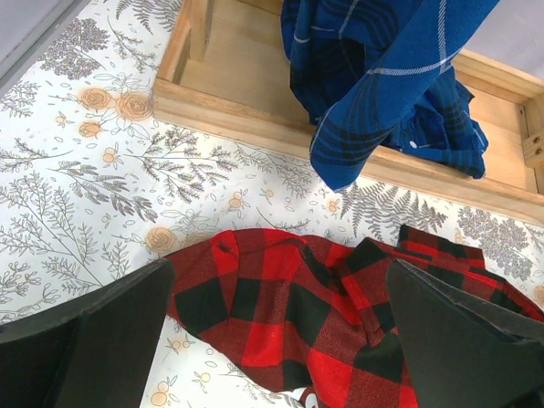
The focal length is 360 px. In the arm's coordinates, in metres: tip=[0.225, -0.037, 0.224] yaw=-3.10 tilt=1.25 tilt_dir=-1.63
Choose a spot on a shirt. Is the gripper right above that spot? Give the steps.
Shirt: pixel (373, 79)
Spot straight below the gripper: (225, 312)
Offset right in the image: about 0.060 m
Offset up in the image: about 0.123 m
Image right, in the arm's axes = (cos(yaw), sin(yaw)) = (cos(-3.10), sin(-3.10)) = (-0.999, -0.042)
Image up, in the arm's axes = (-sin(yaw), cos(yaw)) = (0.042, -0.999)
Move = offset right * image right + offset up * image up = 0.060 * (-0.999, -0.042) + 0.123 * (0.042, -0.999) = (-0.055, -0.125) m
Goal = tip + move = (0.225, -0.037) + (-0.055, -0.125) = (0.170, -0.162) m
Distance to move = sqrt((-0.055)^2 + (-0.125)^2) = 0.137 m
Lined up (within 0.02 m)? 0.137 >= 0.02, so no
